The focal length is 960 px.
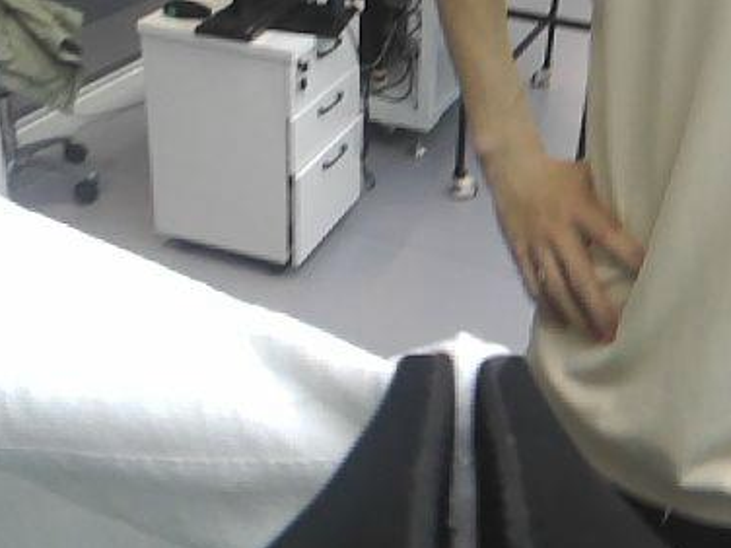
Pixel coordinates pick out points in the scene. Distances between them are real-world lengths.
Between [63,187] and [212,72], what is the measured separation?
2.610 feet

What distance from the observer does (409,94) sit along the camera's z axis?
2.752 meters

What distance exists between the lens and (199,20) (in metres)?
2.125

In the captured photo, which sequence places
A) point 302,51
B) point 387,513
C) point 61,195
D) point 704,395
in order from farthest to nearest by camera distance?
point 61,195, point 302,51, point 704,395, point 387,513

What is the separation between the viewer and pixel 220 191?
226.7 centimetres

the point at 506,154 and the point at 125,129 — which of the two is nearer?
the point at 506,154

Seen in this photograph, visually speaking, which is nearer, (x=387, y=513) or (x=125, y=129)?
(x=387, y=513)

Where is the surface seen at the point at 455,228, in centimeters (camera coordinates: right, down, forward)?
(24.2, -12.1, 256.5)

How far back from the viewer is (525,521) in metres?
0.083

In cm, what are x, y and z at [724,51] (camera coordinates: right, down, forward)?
(21.6, -13.4, 55.5)

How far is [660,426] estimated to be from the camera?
26.43 inches

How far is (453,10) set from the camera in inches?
28.67

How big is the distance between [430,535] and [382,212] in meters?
2.546

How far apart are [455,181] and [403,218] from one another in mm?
209

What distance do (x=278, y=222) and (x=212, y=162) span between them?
204 millimetres

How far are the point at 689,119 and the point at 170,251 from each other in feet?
6.524

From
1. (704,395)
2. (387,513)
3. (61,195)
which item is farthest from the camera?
(61,195)

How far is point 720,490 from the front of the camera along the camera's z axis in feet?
2.166

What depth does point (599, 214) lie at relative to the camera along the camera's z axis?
2.200 feet

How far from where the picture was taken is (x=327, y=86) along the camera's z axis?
2.178m

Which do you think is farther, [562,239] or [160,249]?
[160,249]

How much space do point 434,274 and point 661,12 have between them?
1815mm

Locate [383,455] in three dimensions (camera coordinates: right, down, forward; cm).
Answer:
(0.2, 1.7, 9.4)
